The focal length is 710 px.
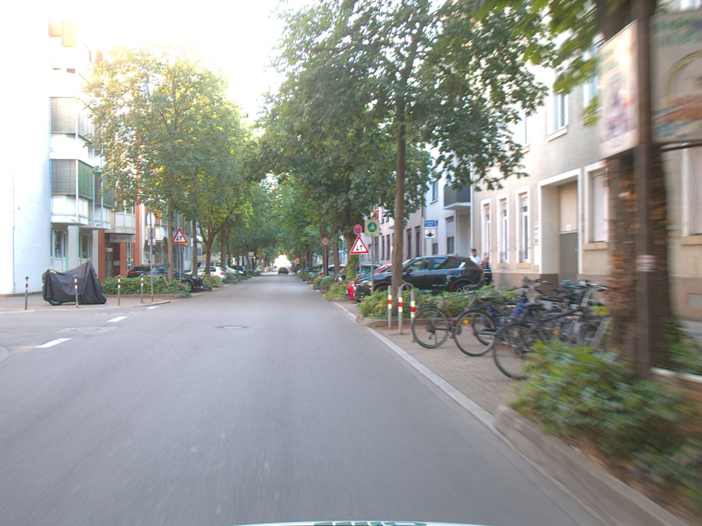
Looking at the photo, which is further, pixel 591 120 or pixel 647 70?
pixel 591 120

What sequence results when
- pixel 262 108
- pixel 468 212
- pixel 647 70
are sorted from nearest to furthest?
pixel 647 70, pixel 262 108, pixel 468 212

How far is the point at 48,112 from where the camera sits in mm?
33277

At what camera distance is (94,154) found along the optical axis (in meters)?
36.6

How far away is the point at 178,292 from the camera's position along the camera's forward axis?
1314 inches

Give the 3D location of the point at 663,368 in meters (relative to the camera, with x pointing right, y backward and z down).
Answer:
(2.41, -5.55, 0.78)

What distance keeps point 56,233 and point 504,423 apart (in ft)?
116

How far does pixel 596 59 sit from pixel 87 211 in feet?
110

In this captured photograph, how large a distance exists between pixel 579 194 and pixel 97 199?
2706cm

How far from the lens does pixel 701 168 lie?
49.7 feet

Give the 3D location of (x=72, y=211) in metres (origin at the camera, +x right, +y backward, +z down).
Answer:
(-13.52, -34.05, -2.36)

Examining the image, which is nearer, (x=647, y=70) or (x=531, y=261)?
(x=647, y=70)

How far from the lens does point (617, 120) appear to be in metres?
5.50

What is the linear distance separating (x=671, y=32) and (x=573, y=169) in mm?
17227

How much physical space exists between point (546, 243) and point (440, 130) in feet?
35.0

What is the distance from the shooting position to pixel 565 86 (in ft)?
23.1

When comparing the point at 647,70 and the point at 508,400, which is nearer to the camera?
the point at 647,70

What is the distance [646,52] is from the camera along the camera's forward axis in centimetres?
505

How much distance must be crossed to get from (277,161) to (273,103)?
39.9 feet

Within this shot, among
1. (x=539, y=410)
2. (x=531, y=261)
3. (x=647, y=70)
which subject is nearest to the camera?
(x=647, y=70)

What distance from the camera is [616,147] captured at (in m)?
5.57

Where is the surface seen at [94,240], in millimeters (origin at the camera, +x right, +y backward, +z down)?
(-15113, -41311, -1234)

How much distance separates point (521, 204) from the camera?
26478mm
